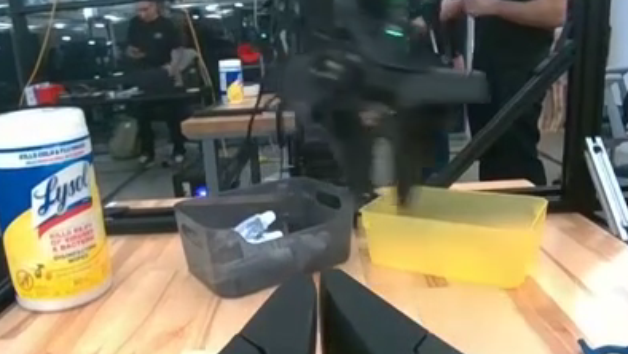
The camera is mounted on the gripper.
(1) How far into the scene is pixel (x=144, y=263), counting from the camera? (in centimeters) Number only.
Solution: 66.0
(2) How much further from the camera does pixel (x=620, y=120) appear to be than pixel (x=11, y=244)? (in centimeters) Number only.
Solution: 248.6
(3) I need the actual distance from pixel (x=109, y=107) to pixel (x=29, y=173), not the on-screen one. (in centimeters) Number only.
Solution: 433.7
